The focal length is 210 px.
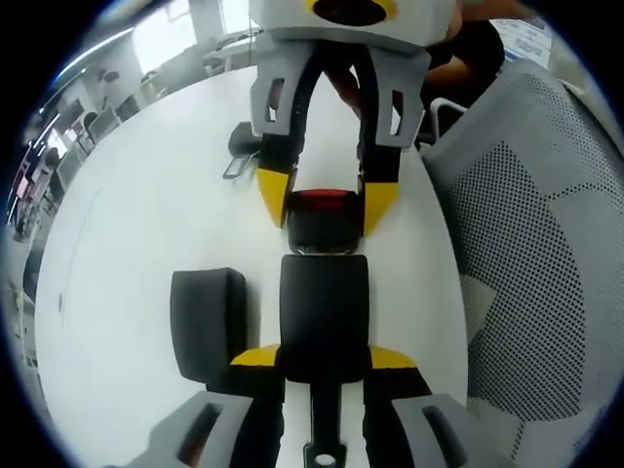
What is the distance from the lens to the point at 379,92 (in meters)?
0.085

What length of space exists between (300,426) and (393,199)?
164 mm

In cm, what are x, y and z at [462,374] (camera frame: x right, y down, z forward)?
(10.7, 9.6, 10.9)

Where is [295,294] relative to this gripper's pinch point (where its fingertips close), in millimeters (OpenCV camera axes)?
(-17, -34, -10)

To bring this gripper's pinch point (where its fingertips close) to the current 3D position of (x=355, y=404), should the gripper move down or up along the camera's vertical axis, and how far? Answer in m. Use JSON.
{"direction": "down", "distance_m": 0.043}

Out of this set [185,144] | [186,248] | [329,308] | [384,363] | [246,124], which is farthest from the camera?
[185,144]

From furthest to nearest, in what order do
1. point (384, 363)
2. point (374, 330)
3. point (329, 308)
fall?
point (374, 330) > point (329, 308) > point (384, 363)

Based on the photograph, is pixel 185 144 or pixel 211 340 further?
pixel 185 144

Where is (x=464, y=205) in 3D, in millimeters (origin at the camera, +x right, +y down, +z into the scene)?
(143, -44, 170)

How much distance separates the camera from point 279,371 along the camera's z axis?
0.272ft

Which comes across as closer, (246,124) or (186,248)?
(186,248)

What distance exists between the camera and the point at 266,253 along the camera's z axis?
15.1 centimetres

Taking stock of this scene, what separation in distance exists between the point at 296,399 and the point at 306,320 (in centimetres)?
6.2

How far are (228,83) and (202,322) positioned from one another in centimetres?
49.9

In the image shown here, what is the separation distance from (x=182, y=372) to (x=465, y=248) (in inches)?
10.14

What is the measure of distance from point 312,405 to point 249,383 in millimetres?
46

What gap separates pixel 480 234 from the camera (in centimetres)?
15.4

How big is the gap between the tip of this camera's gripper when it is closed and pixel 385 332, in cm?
4.1

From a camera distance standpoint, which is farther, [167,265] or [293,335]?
[167,265]

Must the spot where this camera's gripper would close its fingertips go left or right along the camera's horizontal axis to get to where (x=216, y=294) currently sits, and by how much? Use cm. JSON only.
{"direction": "left", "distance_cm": 6.4}

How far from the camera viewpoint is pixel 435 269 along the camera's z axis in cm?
14.5

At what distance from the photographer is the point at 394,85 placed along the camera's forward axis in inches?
3.18

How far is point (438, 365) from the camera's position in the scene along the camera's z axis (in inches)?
4.53

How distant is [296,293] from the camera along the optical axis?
4.18 inches

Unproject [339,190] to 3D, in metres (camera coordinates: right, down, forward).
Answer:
(0.012, -0.041, 0.142)

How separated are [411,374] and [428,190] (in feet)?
0.549

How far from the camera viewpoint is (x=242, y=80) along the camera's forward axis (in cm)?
32.3
